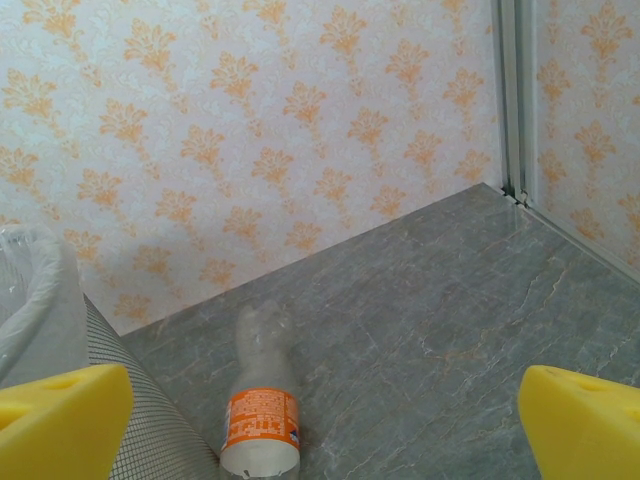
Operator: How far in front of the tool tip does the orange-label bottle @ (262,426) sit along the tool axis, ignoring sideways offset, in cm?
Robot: 16.3 cm
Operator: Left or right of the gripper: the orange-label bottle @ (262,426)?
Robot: left
